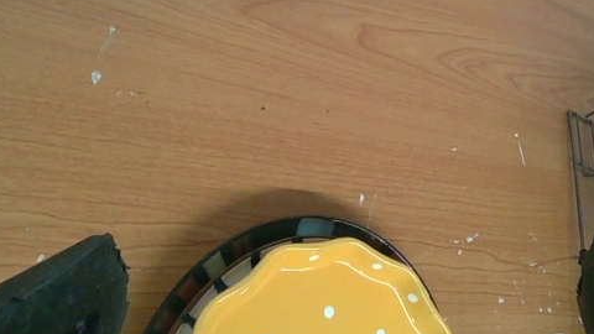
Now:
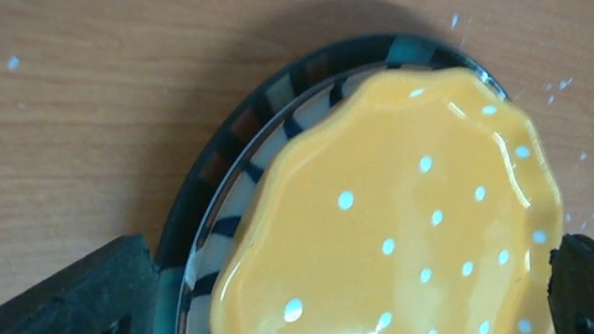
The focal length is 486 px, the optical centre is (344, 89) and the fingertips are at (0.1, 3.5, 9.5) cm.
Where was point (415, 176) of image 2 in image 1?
[320, 322]
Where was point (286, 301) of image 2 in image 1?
out of view
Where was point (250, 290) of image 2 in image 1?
out of view
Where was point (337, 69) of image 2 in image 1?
[258, 245]
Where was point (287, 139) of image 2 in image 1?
[214, 297]
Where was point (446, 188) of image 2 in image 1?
[348, 331]
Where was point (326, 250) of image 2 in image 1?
out of view
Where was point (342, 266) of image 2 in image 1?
out of view
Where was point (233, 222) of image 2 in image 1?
out of view
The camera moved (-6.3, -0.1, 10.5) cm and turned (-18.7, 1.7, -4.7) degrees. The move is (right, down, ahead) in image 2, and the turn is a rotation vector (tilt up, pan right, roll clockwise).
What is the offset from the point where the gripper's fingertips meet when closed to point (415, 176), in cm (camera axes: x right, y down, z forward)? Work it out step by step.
Match in image 1: (320, 322)
Lens distortion: small
With the camera's turn undone = (320, 322) rotated by (18.7, -1.7, 4.7) degrees = (297, 145)
Shift in x = 297 - 415 = -118 px
Pixels from centre = 297 - 344 = -47 px
Depth = (focal length × move right - pixels from centre × move ahead) / shift = (486 × (-6.3) - (-47) × 10.5) / (-118) = (-3061.8 - (-493.5)) / (-118) = -2568.3 / (-118) = 21.8 cm
Right of the camera = (x - centre x) × depth / focal length = (415 - 344) × 21.8 / 486 = 3.2 cm
Down from the camera = (y - centre y) × depth / focal length = (176 - 89) × 21.8 / 486 = 3.9 cm
From the fingertips = (right, down, depth) - fingertips = (3.2, 3.9, 21.8) - (0.1, 3.5, 9.5) = (3.1, 0.4, 12.3) cm
Between the fingers? no
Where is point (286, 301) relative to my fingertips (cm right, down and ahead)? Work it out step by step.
Match in image 1: out of view, so can't triangulate
Depth by eye ≈ 18.2 cm
Right of the camera = (x - centre x) × depth / focal length = (286 - 344) × 18.2 / 486 = -2.2 cm
Down from the camera = (y - centre y) × depth / focal length = (301 - 89) × 18.2 / 486 = 7.9 cm
From the fingertips = (right, down, depth) - fingertips = (-2.2, 7.9, 18.2) - (0.1, 3.5, 9.5) = (-2.3, 4.4, 8.7) cm
Between the fingers? no
